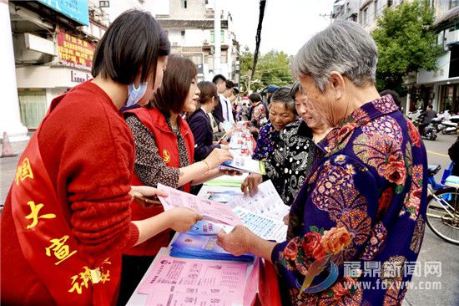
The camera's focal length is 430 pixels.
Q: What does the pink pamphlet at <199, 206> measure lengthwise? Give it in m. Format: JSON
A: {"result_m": 0.28}
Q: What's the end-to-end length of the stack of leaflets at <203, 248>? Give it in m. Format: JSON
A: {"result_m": 0.27}
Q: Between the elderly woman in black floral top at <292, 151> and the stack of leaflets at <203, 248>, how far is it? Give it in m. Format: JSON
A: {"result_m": 0.86}
